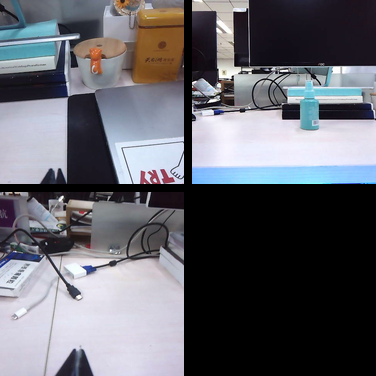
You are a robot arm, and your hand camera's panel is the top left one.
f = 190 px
Input: Along the direction of approach, how far does the yellow tin seen at (161, 43) lie ahead of the tips?
1) 20.9 in
2) 10.8 in
Output: 2) 10.8 in
Input: Does the white pot seen at (99, 64) lie closer than 15 in to the tips of the claw?
1) Yes
2) No
Output: 1) Yes
Input: Teleop check — nudging the hand 4 in forward, would it still be short of the silver laptop seen at (147, 111)?
1) No
2) Yes
Output: 2) Yes
Input: What left-right shift would put the TCP in line with the silver laptop seen at (147, 111)?
1) right: 4.7 in
2) left: 4.7 in
Output: 1) right: 4.7 in
Input: Right or left: which way to slide the gripper toward the yellow tin seen at (161, 43)?
1) left
2) right
Output: 2) right
